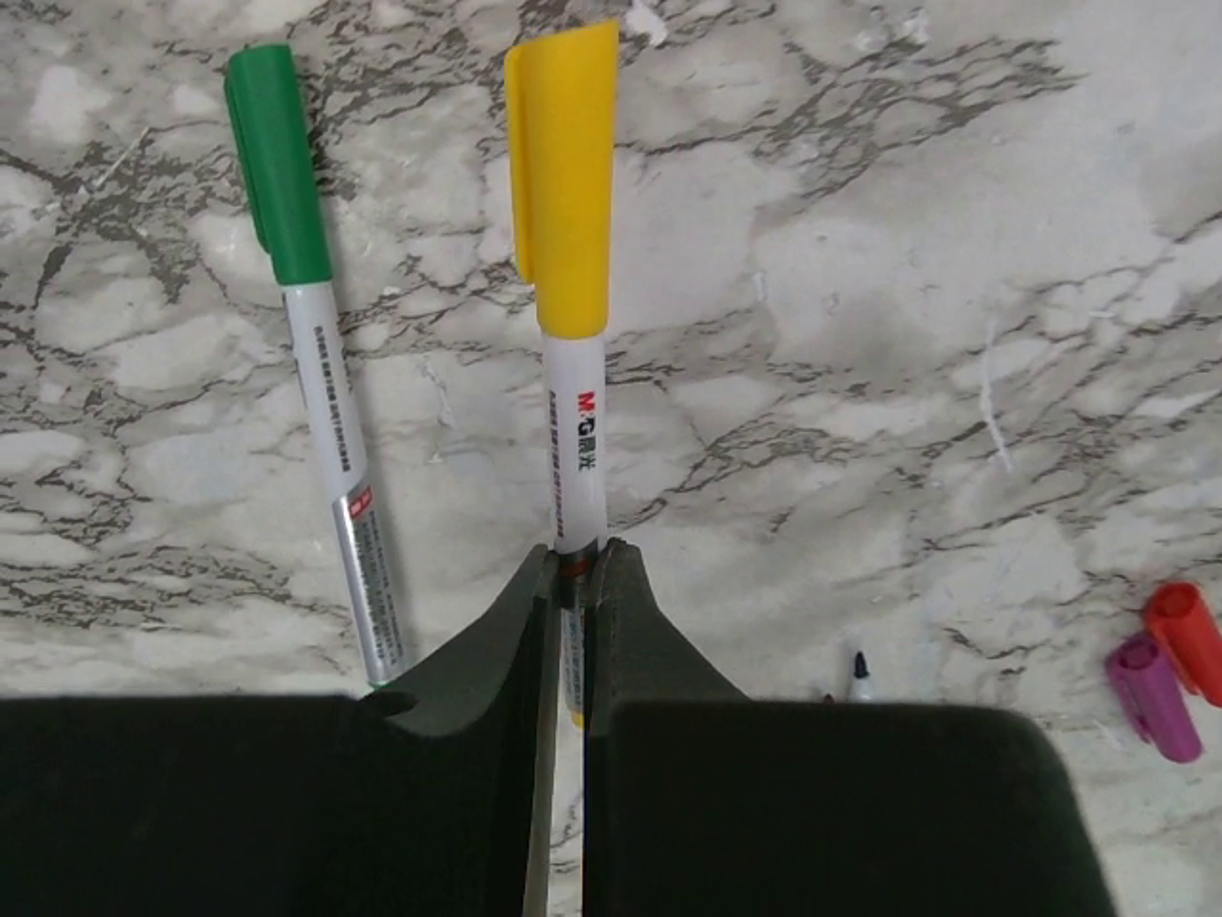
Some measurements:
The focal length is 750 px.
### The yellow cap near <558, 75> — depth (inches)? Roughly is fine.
Estimated at 4 in.

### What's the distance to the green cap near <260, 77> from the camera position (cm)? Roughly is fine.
It's roughly 13 cm from the lens.

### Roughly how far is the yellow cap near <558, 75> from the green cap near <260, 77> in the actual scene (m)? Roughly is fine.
About 0.08 m apart.

